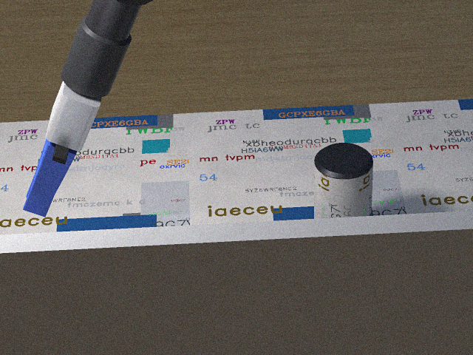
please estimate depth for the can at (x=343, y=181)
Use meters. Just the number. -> 1.56
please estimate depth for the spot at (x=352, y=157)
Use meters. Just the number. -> 1.58
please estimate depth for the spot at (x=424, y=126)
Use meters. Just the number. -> 1.83
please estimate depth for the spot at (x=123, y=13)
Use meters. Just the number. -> 1.25
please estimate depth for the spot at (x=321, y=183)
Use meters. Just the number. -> 1.57
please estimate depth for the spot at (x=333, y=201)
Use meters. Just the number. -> 1.58
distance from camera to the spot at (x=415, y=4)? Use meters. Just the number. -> 3.30
